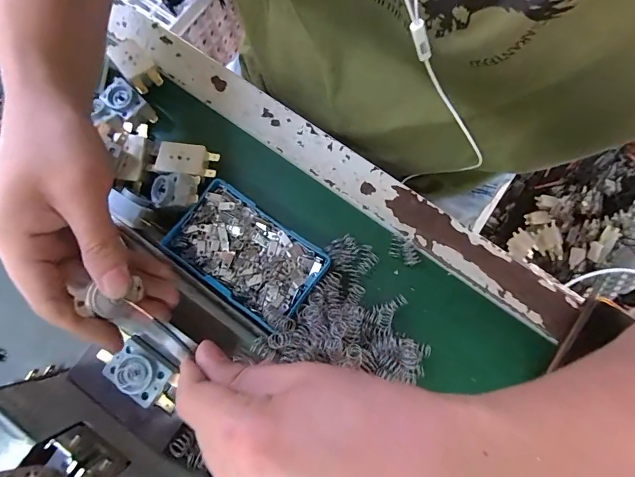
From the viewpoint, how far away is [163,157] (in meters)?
0.30

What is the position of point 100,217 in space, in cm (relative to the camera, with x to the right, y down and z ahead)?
(-11.3, -1.1, 18.8)

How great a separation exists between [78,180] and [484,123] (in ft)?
0.89

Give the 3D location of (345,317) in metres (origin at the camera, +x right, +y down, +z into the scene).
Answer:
(0.021, 0.060, 0.278)

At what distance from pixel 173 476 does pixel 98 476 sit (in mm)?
51

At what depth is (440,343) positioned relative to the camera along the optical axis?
0.952 feet

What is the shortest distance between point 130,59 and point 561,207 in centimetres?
82.4

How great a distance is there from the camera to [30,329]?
0.27 meters

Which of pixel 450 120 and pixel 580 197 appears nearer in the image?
pixel 450 120

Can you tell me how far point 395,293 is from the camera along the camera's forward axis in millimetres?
301

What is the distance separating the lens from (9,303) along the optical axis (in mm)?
268

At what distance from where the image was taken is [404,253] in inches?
12.02

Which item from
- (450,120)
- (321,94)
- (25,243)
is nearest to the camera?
(25,243)

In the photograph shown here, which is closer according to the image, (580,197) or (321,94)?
(321,94)

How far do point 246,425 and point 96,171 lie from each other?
0.15m

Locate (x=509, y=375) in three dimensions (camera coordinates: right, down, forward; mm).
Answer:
(145, 103, 280)

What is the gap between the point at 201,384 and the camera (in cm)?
16.4

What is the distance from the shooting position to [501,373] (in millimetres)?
280

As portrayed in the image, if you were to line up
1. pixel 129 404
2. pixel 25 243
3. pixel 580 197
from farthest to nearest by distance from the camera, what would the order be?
1. pixel 580 197
2. pixel 129 404
3. pixel 25 243

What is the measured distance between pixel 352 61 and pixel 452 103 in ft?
0.27

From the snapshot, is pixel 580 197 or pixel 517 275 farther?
pixel 580 197

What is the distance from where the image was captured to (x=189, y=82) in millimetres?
333

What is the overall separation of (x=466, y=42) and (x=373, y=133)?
0.400ft
